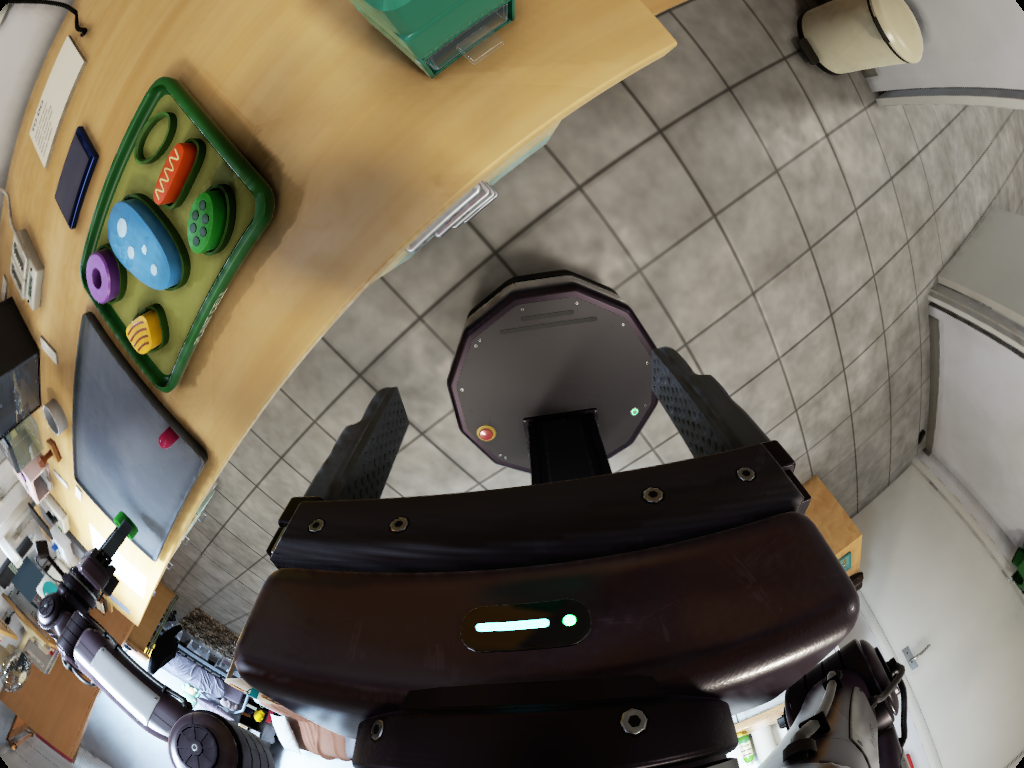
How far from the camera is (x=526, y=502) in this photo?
0.072 meters

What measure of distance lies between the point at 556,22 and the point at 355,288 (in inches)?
9.29

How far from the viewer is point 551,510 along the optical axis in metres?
0.069

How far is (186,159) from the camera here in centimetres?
17.5

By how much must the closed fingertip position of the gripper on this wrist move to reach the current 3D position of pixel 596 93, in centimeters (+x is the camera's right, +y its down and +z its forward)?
(5.0, -19.5, 3.5)

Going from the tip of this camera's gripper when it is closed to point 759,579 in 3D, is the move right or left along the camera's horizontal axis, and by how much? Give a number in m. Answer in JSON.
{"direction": "right", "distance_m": 0.032}

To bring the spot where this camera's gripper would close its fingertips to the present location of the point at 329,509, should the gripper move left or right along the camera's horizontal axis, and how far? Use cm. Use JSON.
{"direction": "left", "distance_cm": 4.8}

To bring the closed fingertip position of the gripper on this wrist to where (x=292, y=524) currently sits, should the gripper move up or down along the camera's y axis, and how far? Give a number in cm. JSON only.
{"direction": "down", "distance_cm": 3.1}

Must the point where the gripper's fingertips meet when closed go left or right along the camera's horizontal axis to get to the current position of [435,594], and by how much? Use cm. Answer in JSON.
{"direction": "left", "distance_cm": 1.8}

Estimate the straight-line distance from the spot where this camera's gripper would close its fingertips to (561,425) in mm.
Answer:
736

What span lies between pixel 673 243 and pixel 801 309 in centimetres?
56.6

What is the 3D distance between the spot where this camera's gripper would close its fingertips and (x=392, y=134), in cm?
19.1

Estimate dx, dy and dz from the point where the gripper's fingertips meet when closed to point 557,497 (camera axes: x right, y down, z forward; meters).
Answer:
(0.003, 0.021, -0.092)

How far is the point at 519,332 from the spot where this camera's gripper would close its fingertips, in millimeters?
666

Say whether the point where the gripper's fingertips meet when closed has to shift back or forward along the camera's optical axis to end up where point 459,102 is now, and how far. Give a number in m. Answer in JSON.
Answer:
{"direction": "forward", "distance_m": 0.033}

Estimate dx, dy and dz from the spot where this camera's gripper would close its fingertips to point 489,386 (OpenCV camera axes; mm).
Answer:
(-58, 4, 718)

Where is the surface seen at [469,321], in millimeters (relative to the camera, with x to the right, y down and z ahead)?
(-101, -148, 895)

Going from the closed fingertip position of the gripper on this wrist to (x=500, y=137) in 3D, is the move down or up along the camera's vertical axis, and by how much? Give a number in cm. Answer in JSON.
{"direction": "up", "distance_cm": 15.9}

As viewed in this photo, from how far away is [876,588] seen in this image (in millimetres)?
1195

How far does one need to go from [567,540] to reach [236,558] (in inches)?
101.75
